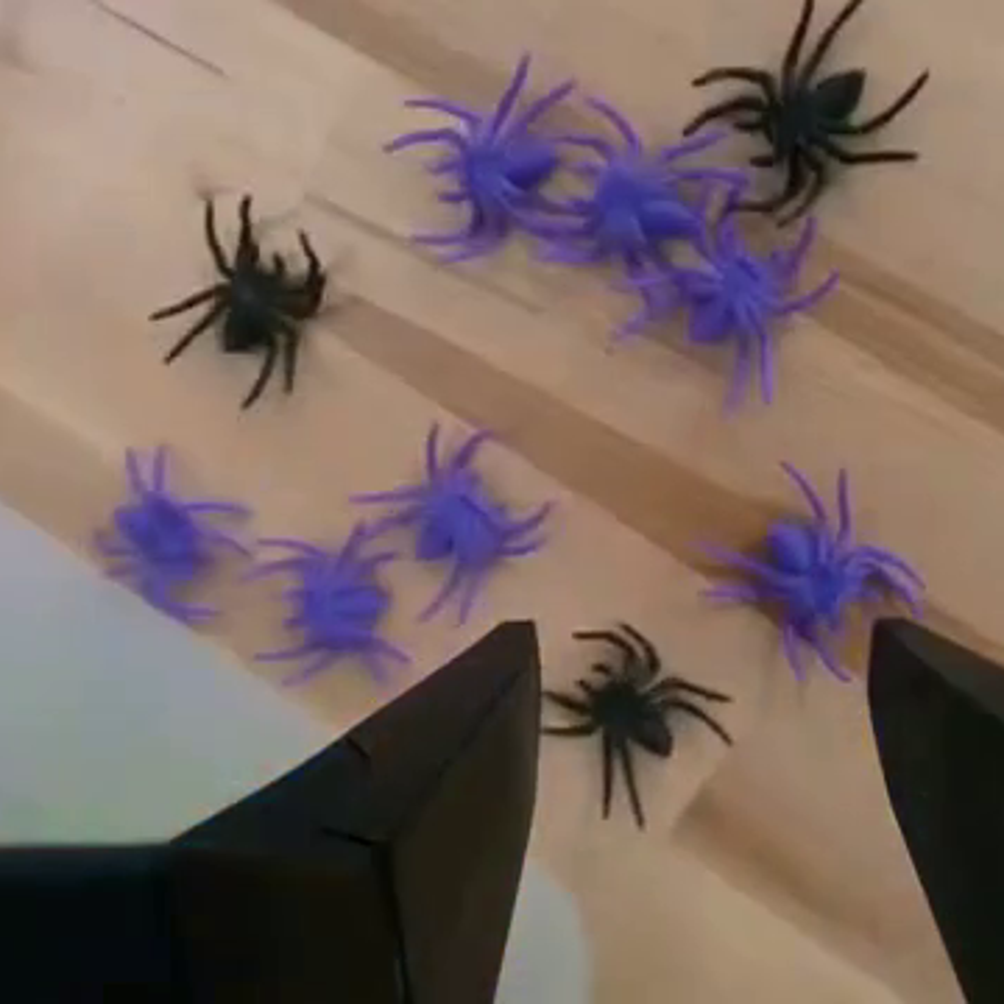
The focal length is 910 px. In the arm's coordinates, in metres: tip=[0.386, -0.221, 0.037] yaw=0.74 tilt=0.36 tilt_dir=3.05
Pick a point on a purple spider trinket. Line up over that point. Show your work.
Purple spider trinket: at (160, 545)
Spot straight below the gripper: (759, 593)
Offset right in the image ≈ -0.111 m
Offset up in the image ≈ 0.004 m
Image right, in the arm's axes = (cos(yaw), sin(yaw)) = (cos(0.74), sin(0.74)) = (0.738, 0.674)
Image up, in the arm's axes = (-sin(yaw), cos(yaw)) = (-0.674, 0.738)
Move = offset right · image right + offset up · image up = -0.111 · (0.738, 0.674) + 0.004 · (-0.674, 0.738) = (-0.085, -0.072) m
Goal = tip + move = (0.386, -0.221) + (-0.085, -0.072) = (0.301, -0.293) m
Length of the move = √((-0.085)² + (-0.072)²) = 0.111 m
Lined up to begin with (within 0.02 m)? 0.111 ≥ 0.02, so no
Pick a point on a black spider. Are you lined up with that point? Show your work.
Black spider: at (626, 701)
Spot straight below the gripper: (759, 593)
Offset right in the image ≈ -0.022 m
Offset up in the image ≈ -0.019 m
Image right, in the arm's axes = (cos(yaw), sin(yaw)) = (cos(0.74), sin(0.74)) = (0.738, 0.674)
Image up, in the arm's axes = (-sin(yaw), cos(yaw)) = (-0.674, 0.738)
Move = offset right · image right + offset up · image up = -0.022 · (0.738, 0.674) + (-0.019) · (-0.674, 0.738) = (-0.003, -0.029) m
Goal = tip + move = (0.386, -0.221) + (-0.003, -0.029) = (0.383, -0.250) m
Length of the move = √((-0.003)² + (-0.029)²) = 0.029 m
Lined up (within 0.02 m)? 0.029 ≥ 0.02, so no
